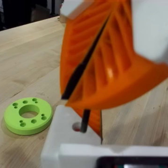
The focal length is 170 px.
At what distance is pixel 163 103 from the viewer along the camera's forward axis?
0.43 metres

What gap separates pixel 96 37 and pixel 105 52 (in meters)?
0.02

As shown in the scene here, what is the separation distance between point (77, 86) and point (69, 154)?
0.133ft

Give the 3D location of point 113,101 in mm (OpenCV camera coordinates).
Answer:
(16, 9, 92)

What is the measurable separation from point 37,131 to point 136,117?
0.707 ft

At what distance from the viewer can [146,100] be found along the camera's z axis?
0.43 m

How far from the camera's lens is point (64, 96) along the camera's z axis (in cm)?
12.2

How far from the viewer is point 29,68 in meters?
0.49

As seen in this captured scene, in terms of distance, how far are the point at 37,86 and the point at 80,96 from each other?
0.34 metres

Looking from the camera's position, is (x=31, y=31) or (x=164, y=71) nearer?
(x=164, y=71)

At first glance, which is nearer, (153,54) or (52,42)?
(153,54)

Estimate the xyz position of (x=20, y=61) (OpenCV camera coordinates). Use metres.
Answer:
(-0.183, -0.066, 0.514)

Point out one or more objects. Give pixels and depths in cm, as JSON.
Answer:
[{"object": "thin dark screw", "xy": [85, 117], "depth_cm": 10.9}, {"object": "white block", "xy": [69, 140], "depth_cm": 10.4}]

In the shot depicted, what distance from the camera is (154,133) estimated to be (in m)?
0.35

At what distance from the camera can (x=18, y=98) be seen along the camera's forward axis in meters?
0.39

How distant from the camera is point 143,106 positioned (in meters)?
0.41

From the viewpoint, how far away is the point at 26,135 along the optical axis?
1.018ft

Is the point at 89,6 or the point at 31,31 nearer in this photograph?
the point at 89,6
